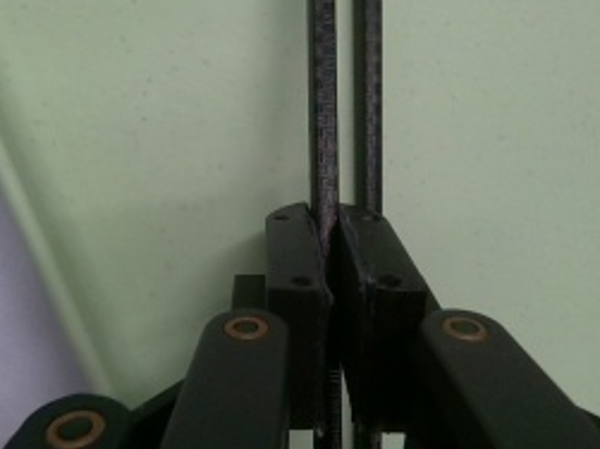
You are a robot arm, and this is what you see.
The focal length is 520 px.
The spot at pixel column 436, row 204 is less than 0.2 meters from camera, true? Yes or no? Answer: yes
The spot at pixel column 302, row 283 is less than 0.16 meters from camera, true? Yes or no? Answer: yes
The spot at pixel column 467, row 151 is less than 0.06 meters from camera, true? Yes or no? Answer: no
